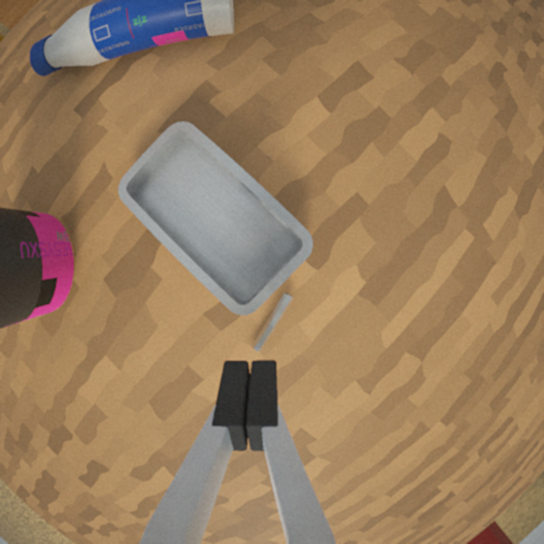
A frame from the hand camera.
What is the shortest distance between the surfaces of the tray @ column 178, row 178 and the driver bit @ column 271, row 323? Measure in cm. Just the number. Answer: 0.6
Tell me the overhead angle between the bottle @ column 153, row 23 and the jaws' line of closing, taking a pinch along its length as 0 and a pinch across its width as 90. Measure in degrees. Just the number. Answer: 2
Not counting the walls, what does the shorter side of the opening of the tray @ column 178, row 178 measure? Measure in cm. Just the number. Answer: 4.3
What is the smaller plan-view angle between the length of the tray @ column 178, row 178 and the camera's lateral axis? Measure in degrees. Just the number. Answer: 44
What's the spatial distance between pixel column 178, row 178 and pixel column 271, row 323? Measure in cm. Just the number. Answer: 9.2
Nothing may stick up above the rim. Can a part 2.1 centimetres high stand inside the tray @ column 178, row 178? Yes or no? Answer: No.
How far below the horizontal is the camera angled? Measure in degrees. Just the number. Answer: 85
